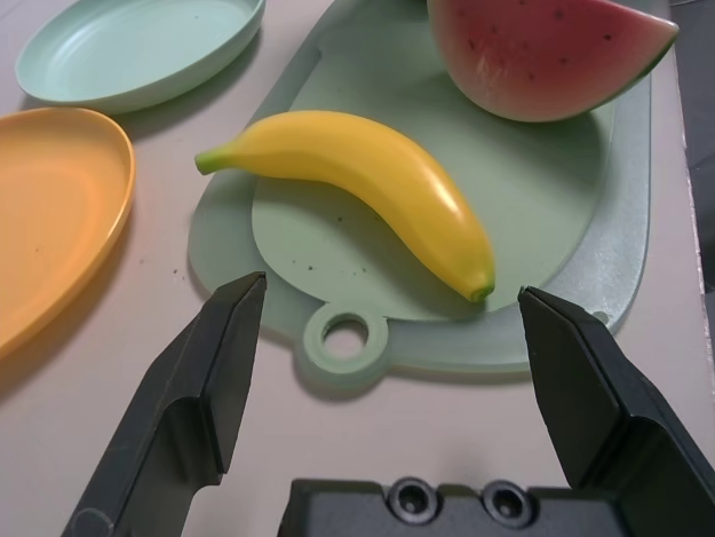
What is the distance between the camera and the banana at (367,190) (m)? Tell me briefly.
Maybe 0.190 metres.
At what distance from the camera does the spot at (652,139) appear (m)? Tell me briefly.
Looks like 0.206 metres.
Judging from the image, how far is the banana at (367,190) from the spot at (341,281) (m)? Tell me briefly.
Just about 0.039 metres.
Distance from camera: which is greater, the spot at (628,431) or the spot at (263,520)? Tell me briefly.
The spot at (263,520), it's more distant.
